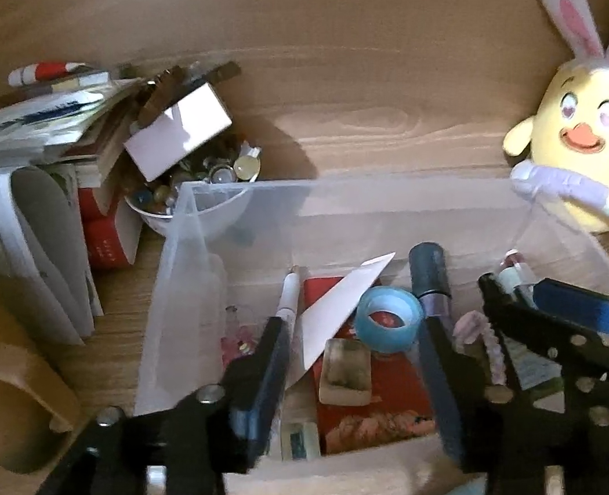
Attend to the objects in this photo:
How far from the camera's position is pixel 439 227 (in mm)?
248

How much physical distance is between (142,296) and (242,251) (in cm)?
8.4

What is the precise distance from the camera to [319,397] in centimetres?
15.8

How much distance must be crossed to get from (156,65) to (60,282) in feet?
0.604

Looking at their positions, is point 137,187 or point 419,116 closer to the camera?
point 137,187

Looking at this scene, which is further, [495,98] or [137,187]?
[495,98]

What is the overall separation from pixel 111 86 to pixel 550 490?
35.4cm

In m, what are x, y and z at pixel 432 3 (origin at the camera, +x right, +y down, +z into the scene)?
(0.106, -0.216, 0.246)

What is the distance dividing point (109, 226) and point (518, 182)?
11.65 inches

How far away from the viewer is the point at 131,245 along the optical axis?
251 millimetres

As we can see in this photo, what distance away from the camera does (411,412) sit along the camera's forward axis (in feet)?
0.507

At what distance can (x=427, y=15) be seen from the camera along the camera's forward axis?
253 mm

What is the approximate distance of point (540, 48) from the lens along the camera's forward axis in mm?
277

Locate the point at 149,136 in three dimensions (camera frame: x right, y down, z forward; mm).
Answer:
(-107, -73, 217)

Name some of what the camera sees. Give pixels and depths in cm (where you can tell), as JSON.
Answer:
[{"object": "red booklet", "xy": [390, 401], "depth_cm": 16.0}, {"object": "clear plastic bin", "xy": [163, 279]}, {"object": "dark purple tube", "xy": [430, 277], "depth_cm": 22.1}, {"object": "white pen", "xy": [289, 299], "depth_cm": 21.8}, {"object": "blue tape roll", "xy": [390, 317], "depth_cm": 20.7}]

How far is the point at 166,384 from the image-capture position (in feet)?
0.416

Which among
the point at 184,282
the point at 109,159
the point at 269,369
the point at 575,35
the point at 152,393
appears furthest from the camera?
the point at 575,35

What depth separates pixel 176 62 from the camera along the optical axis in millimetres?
252
